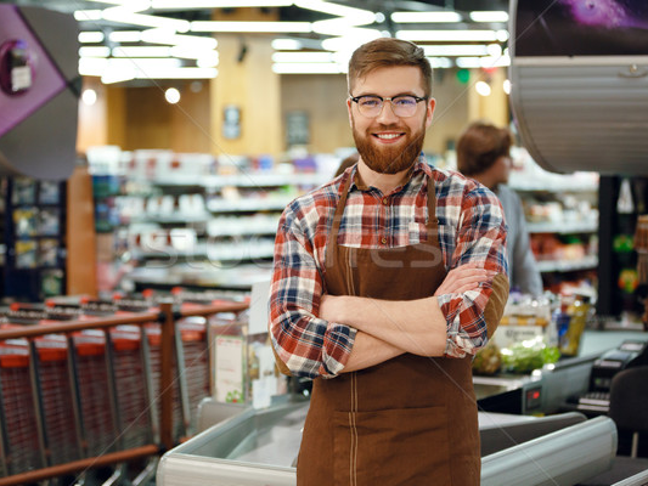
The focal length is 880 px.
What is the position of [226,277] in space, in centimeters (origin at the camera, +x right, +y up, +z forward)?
(-110, -39, 988)

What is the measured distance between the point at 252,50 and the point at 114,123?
18.5 ft

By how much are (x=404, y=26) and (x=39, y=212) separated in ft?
21.9

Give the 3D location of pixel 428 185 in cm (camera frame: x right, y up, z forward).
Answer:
(23, 13, 191)

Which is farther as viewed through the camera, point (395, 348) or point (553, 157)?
point (553, 157)

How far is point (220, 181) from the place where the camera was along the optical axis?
11.0 metres

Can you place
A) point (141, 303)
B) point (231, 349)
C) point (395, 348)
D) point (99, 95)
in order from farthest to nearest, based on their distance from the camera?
point (99, 95) > point (141, 303) > point (231, 349) > point (395, 348)

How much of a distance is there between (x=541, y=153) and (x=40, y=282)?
5984mm

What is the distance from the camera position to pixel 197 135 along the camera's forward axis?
18.8 meters

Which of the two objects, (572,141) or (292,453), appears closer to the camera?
(292,453)

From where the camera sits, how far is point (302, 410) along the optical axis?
318 centimetres

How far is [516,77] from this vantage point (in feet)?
10.4

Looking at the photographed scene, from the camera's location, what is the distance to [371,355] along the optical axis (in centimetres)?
180

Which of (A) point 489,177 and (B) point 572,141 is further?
(A) point 489,177

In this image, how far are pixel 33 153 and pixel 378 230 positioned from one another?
3.45m

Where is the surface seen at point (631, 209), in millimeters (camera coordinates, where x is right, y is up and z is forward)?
(2192, 238, 6280)

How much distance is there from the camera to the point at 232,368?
3238 mm

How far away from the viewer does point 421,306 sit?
1807 millimetres

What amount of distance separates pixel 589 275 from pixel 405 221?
33.4 feet

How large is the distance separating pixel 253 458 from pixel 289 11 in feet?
40.2

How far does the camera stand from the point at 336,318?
71.9 inches

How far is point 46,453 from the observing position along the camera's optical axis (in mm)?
4507

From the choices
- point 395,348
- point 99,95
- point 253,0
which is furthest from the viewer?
point 99,95
